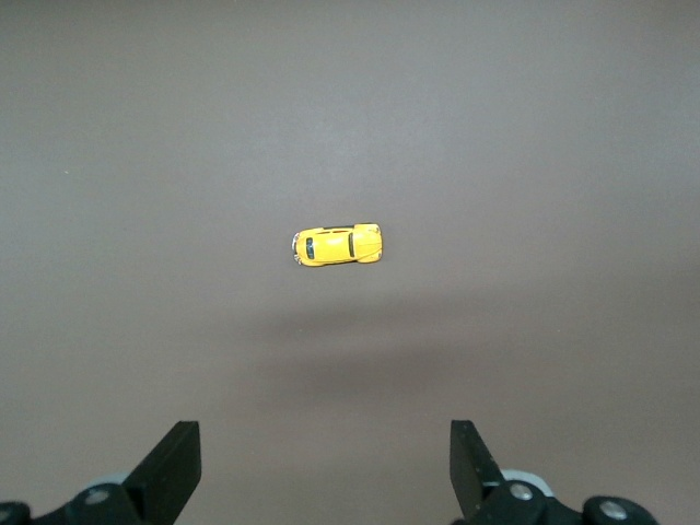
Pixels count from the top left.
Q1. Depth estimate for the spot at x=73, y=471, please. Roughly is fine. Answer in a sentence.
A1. The spot at x=73, y=471 sits about 58 cm away.

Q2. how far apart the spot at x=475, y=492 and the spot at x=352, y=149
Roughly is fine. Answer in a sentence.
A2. The distance is about 46 cm.

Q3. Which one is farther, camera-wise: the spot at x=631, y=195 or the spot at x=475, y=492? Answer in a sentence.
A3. The spot at x=631, y=195 is the more distant one.

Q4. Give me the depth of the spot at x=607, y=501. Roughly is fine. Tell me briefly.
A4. Estimated at 10 cm.

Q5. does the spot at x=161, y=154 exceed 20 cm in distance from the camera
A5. Yes.

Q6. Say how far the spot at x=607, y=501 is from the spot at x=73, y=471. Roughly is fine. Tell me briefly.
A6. Estimated: 69 cm.

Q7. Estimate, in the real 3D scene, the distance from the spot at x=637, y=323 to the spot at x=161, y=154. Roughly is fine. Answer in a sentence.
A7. It's about 65 cm.

